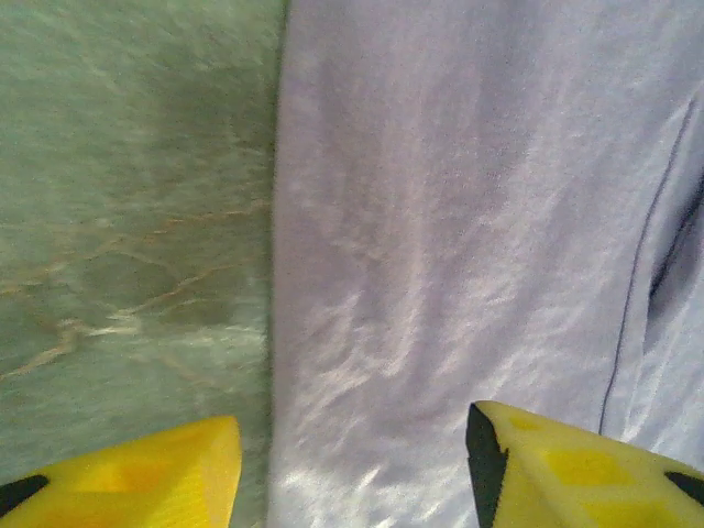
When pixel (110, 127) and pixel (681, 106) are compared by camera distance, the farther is pixel (681, 106).
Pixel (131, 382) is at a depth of 116 millimeters.
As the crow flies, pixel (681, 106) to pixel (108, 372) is 181 millimeters.
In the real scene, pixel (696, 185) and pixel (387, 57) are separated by 116 millimeters, point to point.
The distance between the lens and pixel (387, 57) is 102 millimeters.
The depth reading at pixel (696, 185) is 142 millimeters.
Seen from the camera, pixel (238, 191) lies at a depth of 105 millimeters.
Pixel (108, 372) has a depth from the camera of 113 millimeters.
